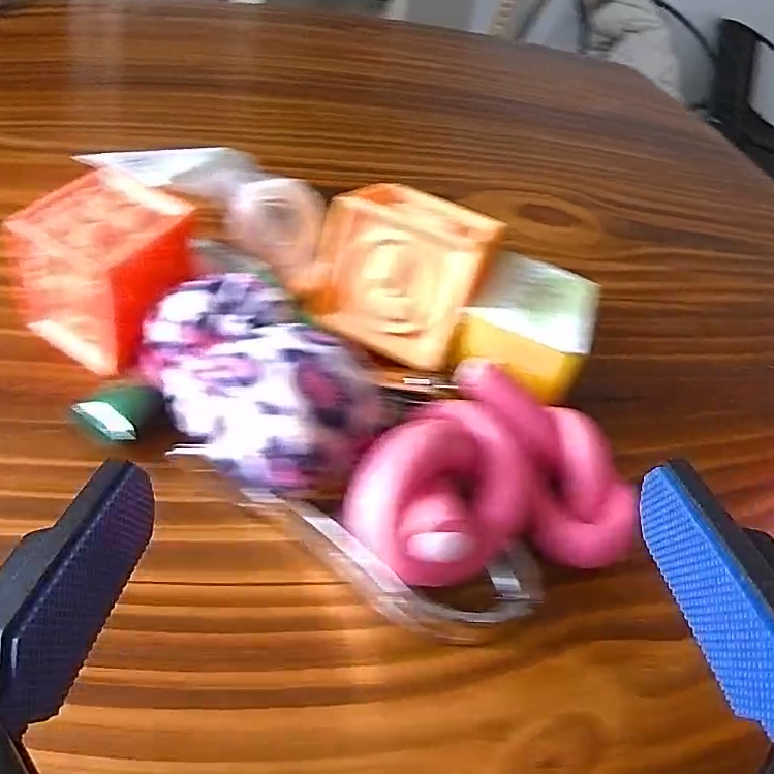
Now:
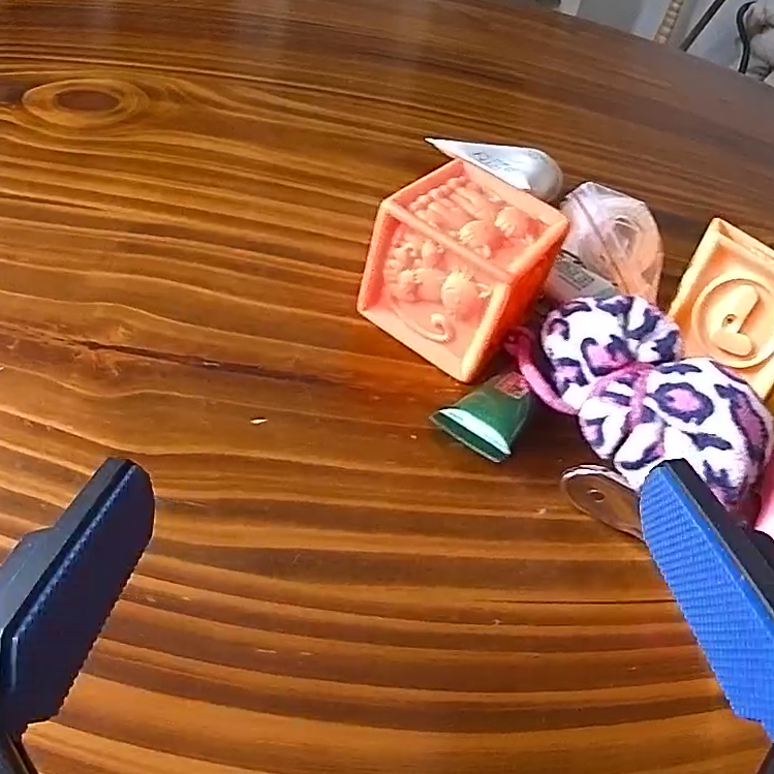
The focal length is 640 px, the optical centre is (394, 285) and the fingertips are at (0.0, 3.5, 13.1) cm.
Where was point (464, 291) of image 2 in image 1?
[83, 291]
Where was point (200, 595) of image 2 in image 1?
out of view
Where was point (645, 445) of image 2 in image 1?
[213, 419]
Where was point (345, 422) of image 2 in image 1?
[0, 422]
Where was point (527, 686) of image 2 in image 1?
[136, 664]
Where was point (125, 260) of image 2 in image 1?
out of view
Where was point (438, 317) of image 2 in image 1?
[77, 319]
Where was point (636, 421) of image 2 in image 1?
[203, 394]
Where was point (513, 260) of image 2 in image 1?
[115, 255]
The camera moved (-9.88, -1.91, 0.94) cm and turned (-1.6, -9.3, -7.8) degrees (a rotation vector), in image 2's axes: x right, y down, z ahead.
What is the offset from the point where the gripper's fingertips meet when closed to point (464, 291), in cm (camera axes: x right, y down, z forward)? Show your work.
In image 1: (83, 291)
Lens distortion: too large to triangulate
Depth ≈ 21.3 cm
Right of the camera = (x − centre x) × depth / focal length = (464 − 394) × 21.3 / 640 = 2.3 cm
Down from the camera = (y − centre y) × depth / focal length = (291 − 285) × 21.3 / 640 = 0.2 cm
From the fingertips = (right, down, depth) − fingertips = (2.3, 0.2, 21.3) − (0.0, 3.5, 13.1) = (2.3, -3.3, 8.2) cm
If I closed now, would that point be between the fingertips? no
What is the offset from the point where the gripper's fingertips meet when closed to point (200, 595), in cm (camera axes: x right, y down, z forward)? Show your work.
In image 1: out of view, so can't triangulate
Depth ≈ 15.5 cm
Right of the camera ≈ -5.3 cm
Down from the camera ≈ 8.5 cm
From the fingertips = (right, down, depth) − fingertips = (-5.3, 8.5, 15.5) − (0.0, 3.5, 13.1) = (-5.3, 5.0, 2.4) cm
If I closed now, would that point be between the fingertips? no
